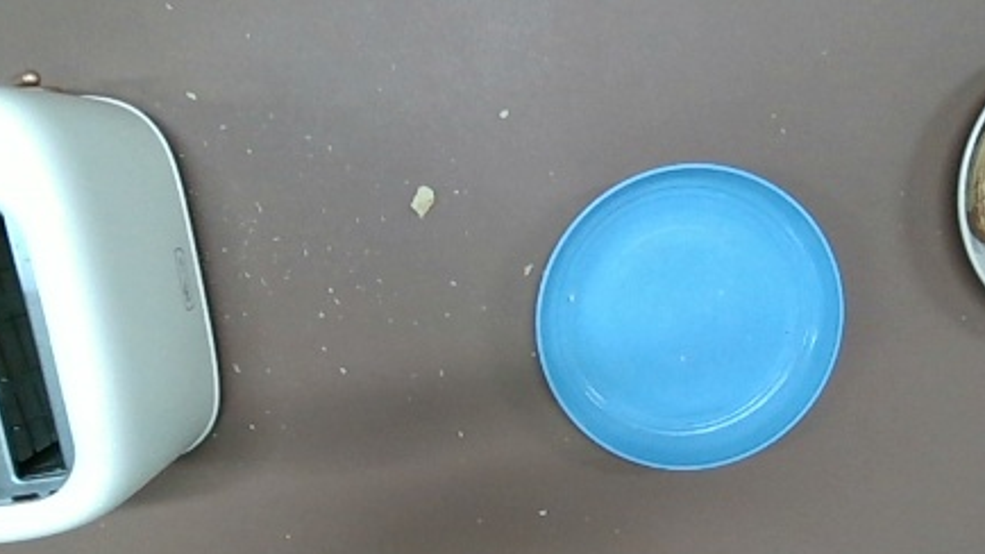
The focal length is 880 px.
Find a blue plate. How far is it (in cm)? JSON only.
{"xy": [691, 316], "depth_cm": 57.9}
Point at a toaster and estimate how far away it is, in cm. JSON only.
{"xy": [105, 291], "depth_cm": 42.8}
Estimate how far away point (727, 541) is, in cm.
61.4
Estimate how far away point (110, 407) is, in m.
0.426
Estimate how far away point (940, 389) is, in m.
0.599
